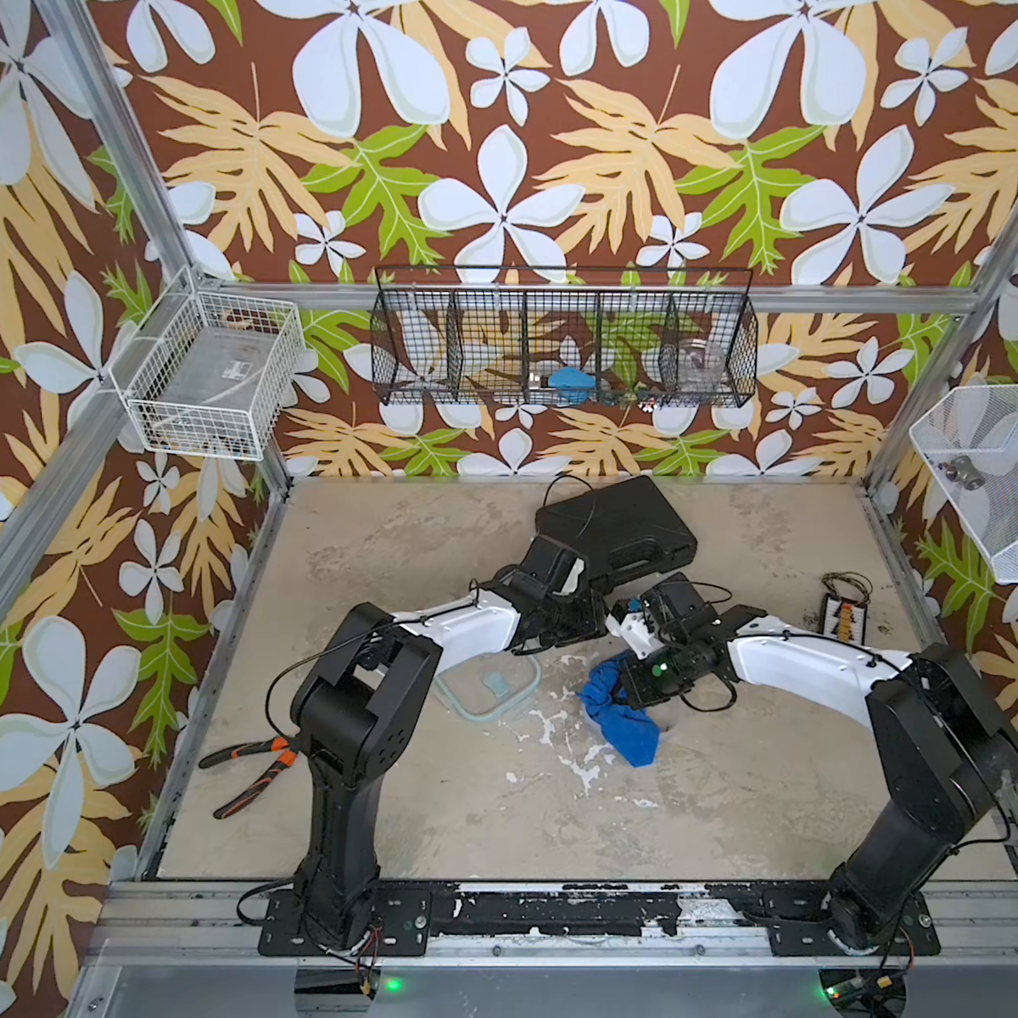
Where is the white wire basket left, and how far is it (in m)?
(216, 373), 0.870 m
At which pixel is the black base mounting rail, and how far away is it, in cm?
(792, 924), 75.4 cm
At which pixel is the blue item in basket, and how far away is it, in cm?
(573, 384), 95.6 cm
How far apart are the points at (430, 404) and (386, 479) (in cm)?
22.0
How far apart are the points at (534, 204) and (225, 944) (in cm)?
102.7
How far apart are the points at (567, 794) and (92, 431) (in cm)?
74.0
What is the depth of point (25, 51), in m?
0.65
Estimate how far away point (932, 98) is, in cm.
76.3
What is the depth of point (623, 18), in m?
0.69
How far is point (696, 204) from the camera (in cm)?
85.7
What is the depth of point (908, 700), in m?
0.48
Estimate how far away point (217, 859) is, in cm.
80.7
